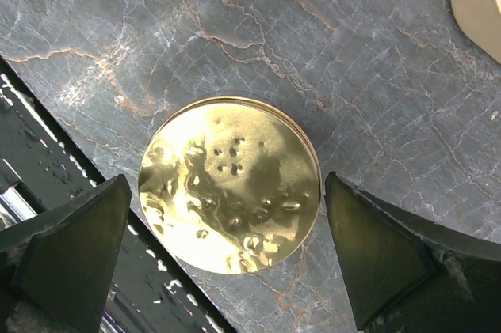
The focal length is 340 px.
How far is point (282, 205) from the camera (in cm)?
15.1
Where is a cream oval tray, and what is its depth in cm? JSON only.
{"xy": [487, 26], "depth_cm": 17.2}
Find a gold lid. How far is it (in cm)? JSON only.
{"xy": [231, 174], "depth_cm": 14.9}
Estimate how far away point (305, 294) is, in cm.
24.1
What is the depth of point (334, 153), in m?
0.22
